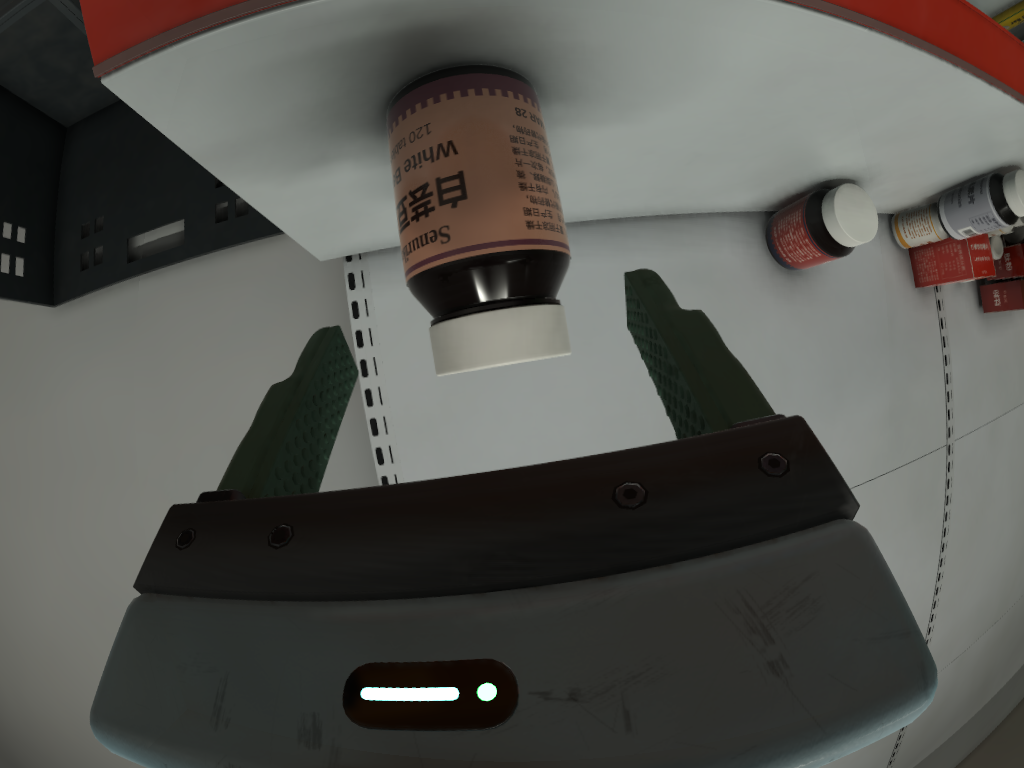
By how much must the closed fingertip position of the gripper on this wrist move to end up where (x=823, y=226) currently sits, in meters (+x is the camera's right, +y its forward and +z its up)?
(0.280, 0.191, 0.118)

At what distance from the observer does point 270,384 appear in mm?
509

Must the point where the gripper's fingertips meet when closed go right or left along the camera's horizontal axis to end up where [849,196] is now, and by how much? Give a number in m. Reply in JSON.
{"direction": "right", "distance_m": 0.297}

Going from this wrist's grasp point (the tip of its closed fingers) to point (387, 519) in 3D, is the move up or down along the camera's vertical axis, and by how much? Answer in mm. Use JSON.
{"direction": "down", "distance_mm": 38}

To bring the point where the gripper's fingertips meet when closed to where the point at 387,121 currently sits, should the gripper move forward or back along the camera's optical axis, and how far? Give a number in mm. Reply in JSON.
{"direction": "forward", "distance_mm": 22}

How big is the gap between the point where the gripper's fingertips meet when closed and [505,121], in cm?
7.6

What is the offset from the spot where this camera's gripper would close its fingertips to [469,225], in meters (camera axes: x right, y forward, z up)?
(-0.005, 0.003, 0.034)

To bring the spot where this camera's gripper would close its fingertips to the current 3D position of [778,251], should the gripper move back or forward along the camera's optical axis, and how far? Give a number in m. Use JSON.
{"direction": "forward", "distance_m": 0.265}

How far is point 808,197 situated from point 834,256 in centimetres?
5.8

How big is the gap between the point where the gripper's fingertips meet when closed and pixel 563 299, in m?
0.273

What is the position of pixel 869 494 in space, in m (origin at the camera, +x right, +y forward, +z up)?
(0.431, 0.458, -0.133)

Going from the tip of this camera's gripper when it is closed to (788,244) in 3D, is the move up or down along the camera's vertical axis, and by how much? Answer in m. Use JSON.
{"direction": "up", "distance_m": 0.114}

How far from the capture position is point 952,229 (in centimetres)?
34.1

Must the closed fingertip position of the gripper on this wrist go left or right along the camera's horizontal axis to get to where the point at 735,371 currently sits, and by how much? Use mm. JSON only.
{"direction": "right", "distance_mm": 56}

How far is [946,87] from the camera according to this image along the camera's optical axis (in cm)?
15.0

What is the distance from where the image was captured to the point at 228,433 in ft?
1.654

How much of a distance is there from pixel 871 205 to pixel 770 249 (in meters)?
0.123

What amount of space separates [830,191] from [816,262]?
0.076 meters

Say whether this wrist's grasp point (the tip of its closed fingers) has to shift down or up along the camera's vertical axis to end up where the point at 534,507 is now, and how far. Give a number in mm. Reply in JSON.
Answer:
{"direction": "down", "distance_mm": 35}

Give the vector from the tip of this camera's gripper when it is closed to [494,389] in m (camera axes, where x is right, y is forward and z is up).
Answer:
(-0.006, 0.257, -0.024)
